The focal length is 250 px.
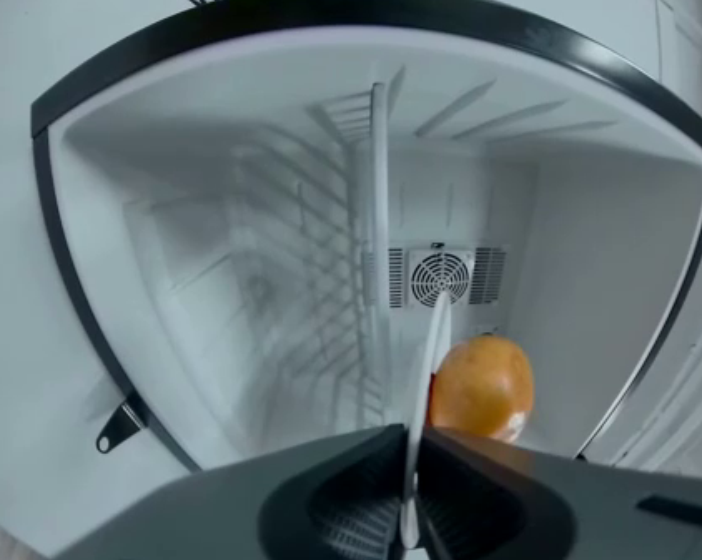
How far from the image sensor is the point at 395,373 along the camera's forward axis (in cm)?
39.4

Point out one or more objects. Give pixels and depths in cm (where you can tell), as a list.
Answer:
- round fan vent (438, 278): 32.1 cm
- plate (428, 363)
- food (481, 388): 12.1 cm

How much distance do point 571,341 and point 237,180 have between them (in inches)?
17.22

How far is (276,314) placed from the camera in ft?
1.190

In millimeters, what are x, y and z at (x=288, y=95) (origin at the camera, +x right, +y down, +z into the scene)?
(-37, -98, 123)

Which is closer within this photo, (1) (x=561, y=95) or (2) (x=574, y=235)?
(1) (x=561, y=95)

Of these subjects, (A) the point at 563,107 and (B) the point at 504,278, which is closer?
(A) the point at 563,107

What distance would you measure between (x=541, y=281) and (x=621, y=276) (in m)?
0.125

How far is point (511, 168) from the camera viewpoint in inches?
10.39

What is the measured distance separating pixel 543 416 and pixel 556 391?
0.162ft

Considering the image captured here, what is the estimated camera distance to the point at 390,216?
0.303m

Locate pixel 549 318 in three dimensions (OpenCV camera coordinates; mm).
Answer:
(255, 47, 256)

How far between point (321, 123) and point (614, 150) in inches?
9.58

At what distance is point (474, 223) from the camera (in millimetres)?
296

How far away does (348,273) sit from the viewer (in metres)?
0.336

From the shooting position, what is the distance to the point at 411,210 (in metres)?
0.297

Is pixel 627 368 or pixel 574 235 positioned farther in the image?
pixel 574 235

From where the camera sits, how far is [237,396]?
0.896 ft
